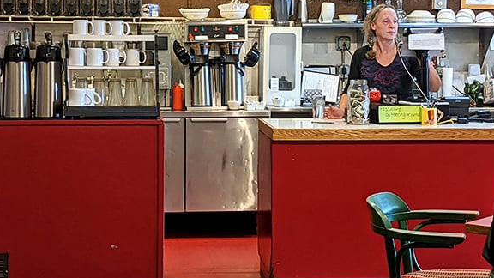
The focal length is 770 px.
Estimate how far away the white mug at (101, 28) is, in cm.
397.1
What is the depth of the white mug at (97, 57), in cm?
389.5
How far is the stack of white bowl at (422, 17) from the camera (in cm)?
655.5
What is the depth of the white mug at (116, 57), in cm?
392.6
